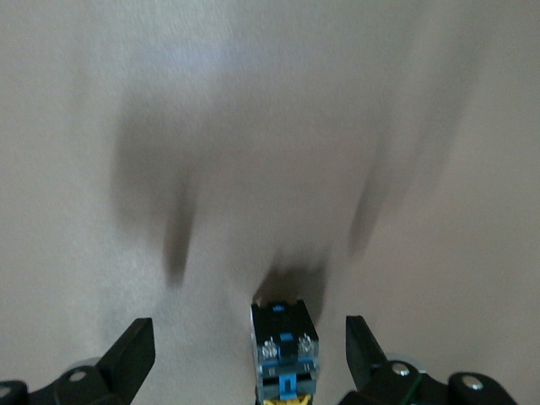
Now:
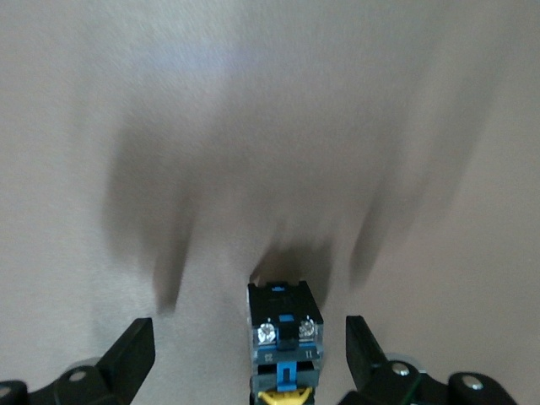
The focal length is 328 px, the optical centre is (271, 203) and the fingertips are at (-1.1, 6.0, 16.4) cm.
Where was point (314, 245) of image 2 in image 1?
[309, 267]
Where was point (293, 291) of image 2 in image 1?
[291, 310]
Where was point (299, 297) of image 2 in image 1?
[296, 316]
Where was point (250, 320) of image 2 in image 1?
[254, 337]
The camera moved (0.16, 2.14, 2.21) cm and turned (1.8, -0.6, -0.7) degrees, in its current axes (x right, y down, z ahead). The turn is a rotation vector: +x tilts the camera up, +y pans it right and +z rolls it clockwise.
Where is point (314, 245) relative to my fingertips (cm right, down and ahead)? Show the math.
In image 1: (309, 267)
Lens distortion: small
Corrected for the turn = (309, 267) rotated by (-1.8, 0.6, 0.7) degrees = (312, 278)
Shift in y = 278 - 245 = 33 px
Pixels from centre = 278 - 203 = 75 px
Depth = (focal length * move down - pixels from centre * move ahead) / shift = (328 * 2.14 - 75 * 2.21) / 33 = (701.92 - 165.75) / 33 = 536.17 / 33 = 16.2 cm
Right of the camera = (x - centre x) * depth / focal length = (314 - 271) * 16.2 / 328 = 2.1 cm
Down from the camera = (y - centre y) * depth / focal length = (245 - 203) * 16.2 / 328 = 2.1 cm
From the fingertips = (right, down, depth) - fingertips = (2.1, 2.1, 16.2) - (-1.1, 6.0, 16.4) = (3.2, -3.9, -0.2) cm
Is that point where the fingertips would close? no
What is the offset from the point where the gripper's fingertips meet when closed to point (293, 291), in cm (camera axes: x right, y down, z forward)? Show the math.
In image 1: (291, 310)
Lens distortion: small
Corrected for the turn = (291, 310) rotated by (-1.8, 0.6, 0.7) degrees = (293, 322)
Shift in y = 322 - 291 = 31 px
Pixels from centre = 322 - 203 = 119 px
Depth = (focal length * move down - pixels from centre * move ahead) / shift = (328 * 2.14 - 119 * 2.21) / 31 = (701.92 - 262.99) / 31 = 438.93 / 31 = 14.2 cm
Right of the camera = (x - centre x) * depth / focal length = (293 - 271) * 14.2 / 328 = 1.0 cm
Down from the camera = (y - centre y) * depth / focal length = (291 - 203) * 14.2 / 328 = 3.8 cm
From the fingertips = (right, down, depth) - fingertips = (1.0, 3.8, 14.2) - (-1.1, 6.0, 16.4) = (2.1, -2.2, -2.2) cm
Is that point where the fingertips would close? no
